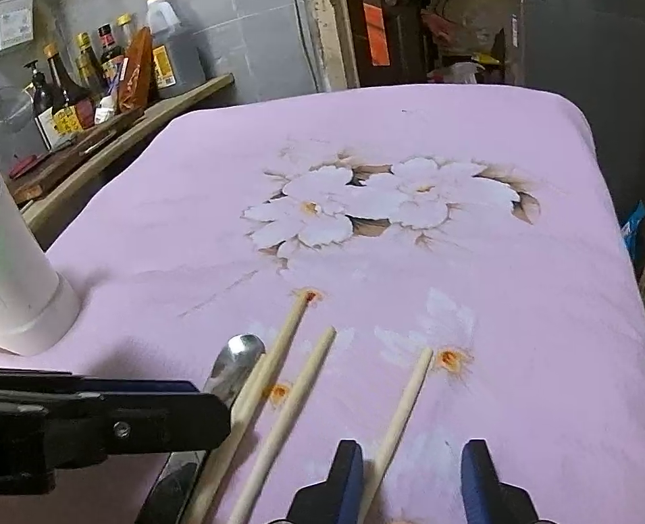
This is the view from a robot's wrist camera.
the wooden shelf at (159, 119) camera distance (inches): 27
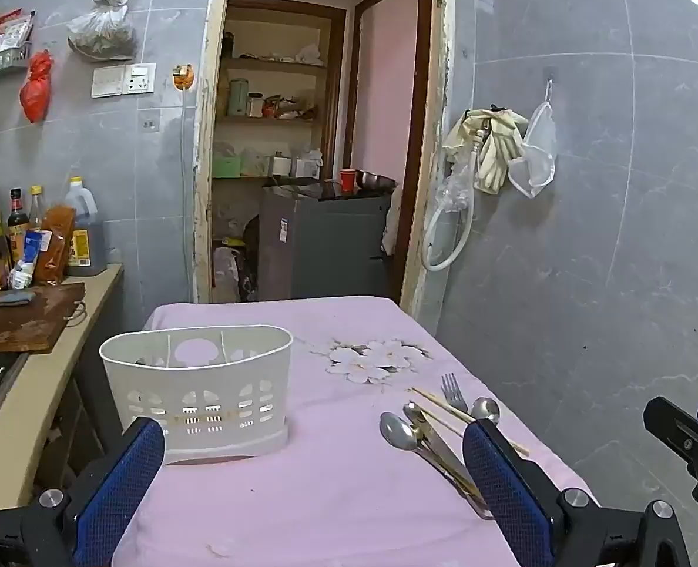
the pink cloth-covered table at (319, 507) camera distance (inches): 11
